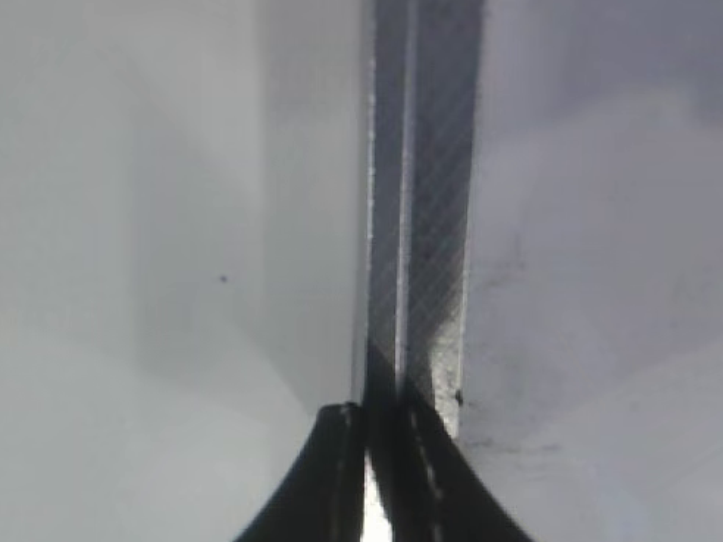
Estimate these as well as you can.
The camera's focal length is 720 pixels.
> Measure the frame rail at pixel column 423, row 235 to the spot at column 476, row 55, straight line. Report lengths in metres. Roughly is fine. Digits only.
0.03
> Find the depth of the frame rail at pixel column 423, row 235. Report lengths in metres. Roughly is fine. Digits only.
0.11
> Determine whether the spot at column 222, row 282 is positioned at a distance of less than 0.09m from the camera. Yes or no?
no
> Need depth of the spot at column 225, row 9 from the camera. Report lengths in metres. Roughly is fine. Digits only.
0.10
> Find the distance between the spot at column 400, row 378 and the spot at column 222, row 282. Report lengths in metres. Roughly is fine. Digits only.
0.03
